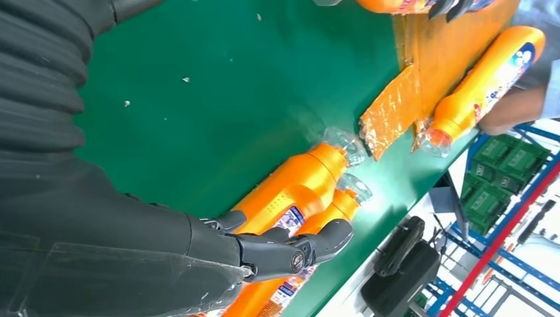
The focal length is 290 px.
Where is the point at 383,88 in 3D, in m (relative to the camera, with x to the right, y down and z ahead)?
(0.161, -0.113, 0.437)

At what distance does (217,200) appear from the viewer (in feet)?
1.110

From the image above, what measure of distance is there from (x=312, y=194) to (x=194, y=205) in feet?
0.442

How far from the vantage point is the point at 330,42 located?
33.1cm

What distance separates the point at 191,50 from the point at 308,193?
0.631 ft

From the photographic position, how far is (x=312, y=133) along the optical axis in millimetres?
386

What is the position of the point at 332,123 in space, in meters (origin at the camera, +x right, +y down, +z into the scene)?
(0.075, -0.055, 0.401)

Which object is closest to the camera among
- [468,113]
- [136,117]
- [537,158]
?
[136,117]

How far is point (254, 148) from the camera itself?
33.5 cm

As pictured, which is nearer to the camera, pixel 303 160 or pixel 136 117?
pixel 136 117

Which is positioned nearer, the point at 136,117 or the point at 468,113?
the point at 136,117

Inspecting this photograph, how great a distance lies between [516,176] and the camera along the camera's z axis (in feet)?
8.720

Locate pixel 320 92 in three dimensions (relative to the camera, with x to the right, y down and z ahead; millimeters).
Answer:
(52, -88, 358)

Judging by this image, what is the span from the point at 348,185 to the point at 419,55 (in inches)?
9.26

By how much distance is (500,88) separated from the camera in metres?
0.536

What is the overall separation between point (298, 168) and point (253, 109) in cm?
8.7

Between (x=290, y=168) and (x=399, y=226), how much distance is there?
57.6 cm

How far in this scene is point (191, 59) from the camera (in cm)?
24.5

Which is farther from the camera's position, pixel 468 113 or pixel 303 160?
pixel 468 113

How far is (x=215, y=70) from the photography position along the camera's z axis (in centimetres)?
26.3

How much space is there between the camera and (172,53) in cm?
23.3

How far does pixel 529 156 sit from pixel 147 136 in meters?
3.541

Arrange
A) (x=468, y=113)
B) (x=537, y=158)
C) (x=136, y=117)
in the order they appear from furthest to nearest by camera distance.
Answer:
(x=537, y=158)
(x=468, y=113)
(x=136, y=117)
